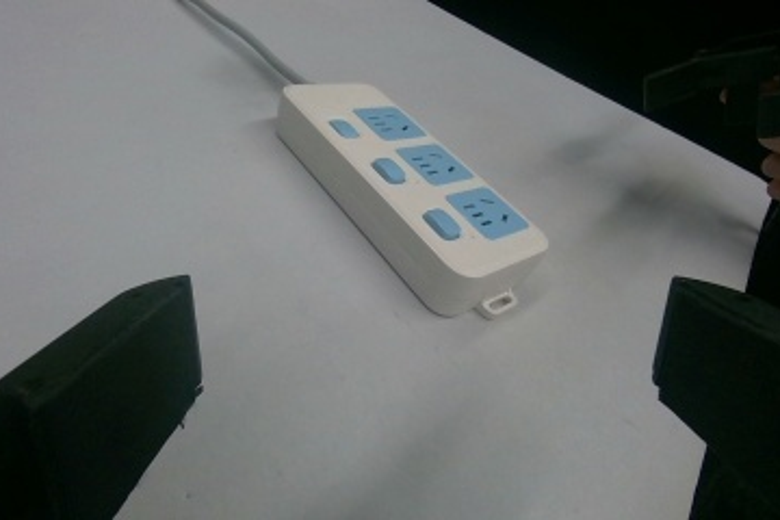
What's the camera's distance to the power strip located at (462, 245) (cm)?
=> ~21 cm
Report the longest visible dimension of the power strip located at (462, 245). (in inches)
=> ~7 in
